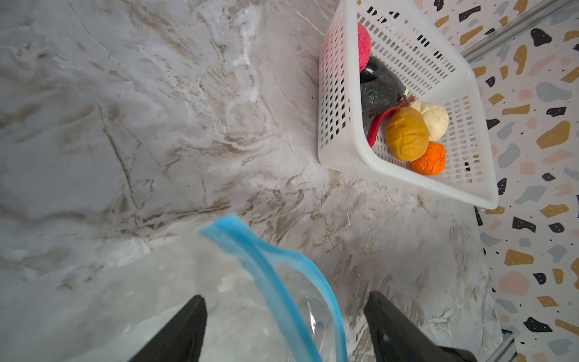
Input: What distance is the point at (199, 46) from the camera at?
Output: 23.4 cm.
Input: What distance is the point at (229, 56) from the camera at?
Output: 25.2 cm.
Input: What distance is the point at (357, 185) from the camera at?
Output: 33.0 cm.
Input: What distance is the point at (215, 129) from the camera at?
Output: 22.6 cm.
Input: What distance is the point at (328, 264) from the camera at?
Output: 27.4 cm.
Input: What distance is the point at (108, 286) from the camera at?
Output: 16.1 cm.
